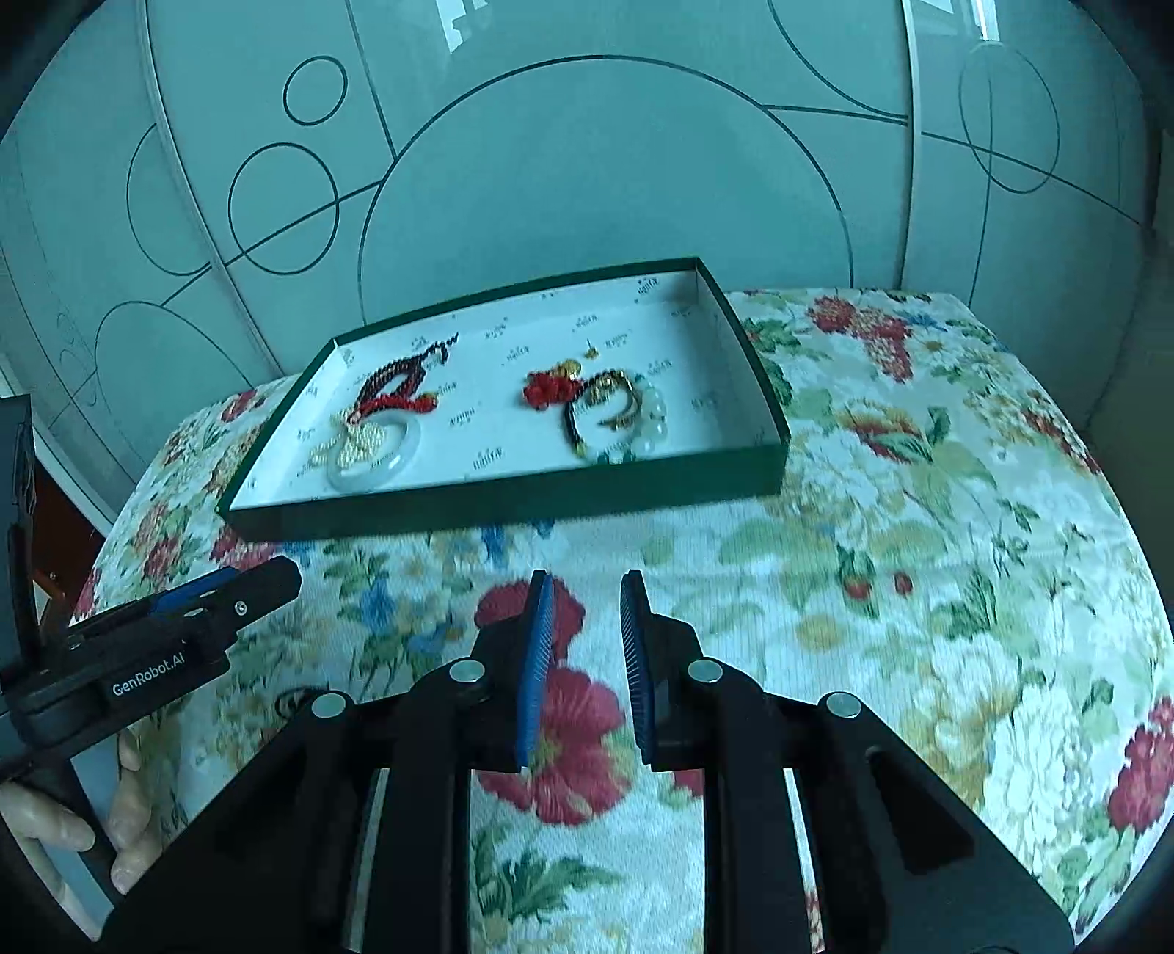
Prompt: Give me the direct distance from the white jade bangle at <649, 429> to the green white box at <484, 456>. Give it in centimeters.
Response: approximately 9.4 cm

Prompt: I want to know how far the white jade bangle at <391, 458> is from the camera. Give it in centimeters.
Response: approximately 25.5 cm

